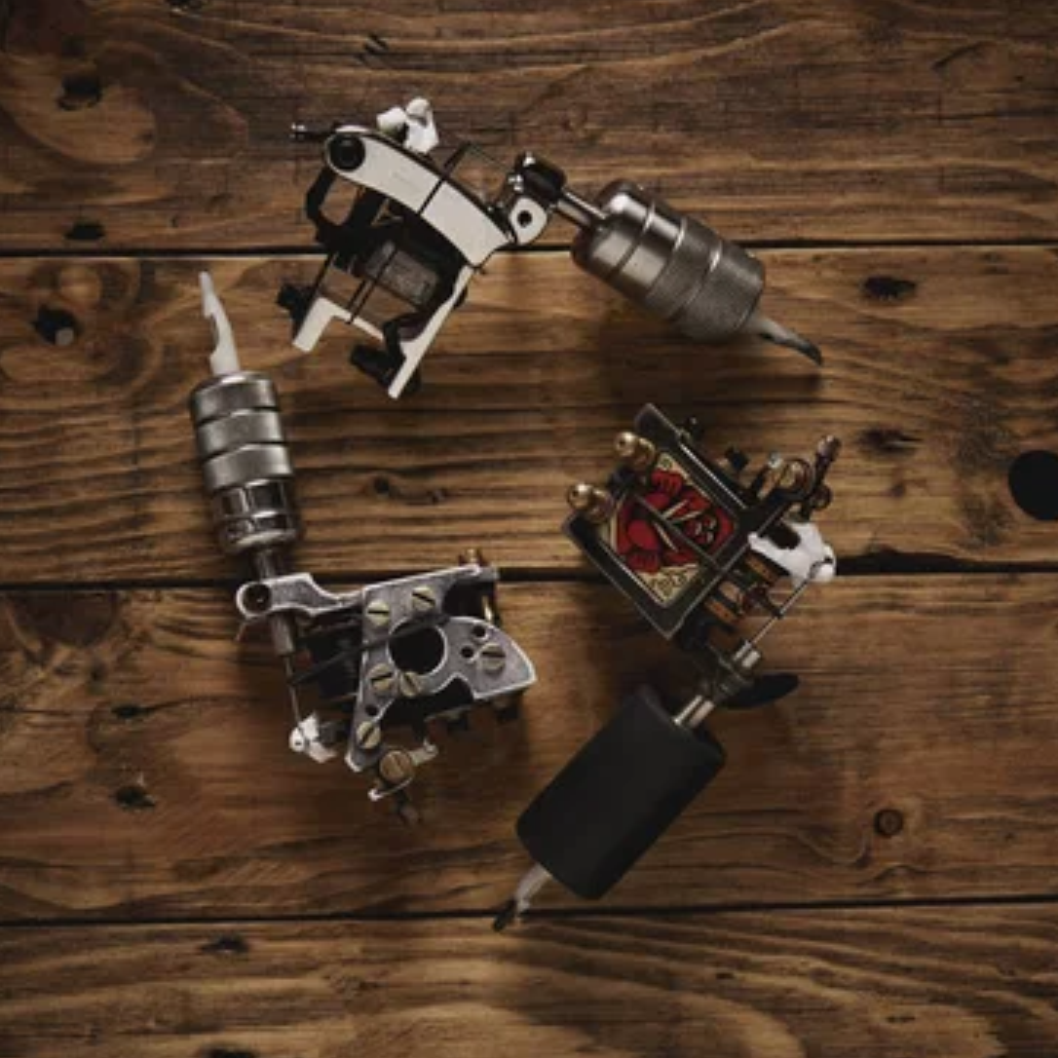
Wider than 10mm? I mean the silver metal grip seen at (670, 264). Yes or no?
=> yes
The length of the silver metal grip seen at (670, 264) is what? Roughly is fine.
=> 50mm
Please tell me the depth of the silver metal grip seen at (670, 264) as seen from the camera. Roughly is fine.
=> 783mm
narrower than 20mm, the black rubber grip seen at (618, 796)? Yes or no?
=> no
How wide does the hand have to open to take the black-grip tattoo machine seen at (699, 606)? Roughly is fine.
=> 76mm
